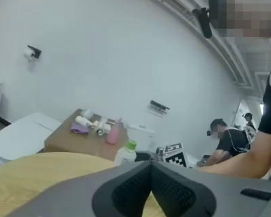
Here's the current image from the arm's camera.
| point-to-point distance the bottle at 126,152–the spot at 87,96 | 999mm |
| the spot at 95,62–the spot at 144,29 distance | 710mm |
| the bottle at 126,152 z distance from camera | 289mm |
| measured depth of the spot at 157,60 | 1221mm |
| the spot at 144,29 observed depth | 1081mm |
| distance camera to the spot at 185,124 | 1595mm |
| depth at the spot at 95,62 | 1049mm |
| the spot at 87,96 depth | 1113mm |
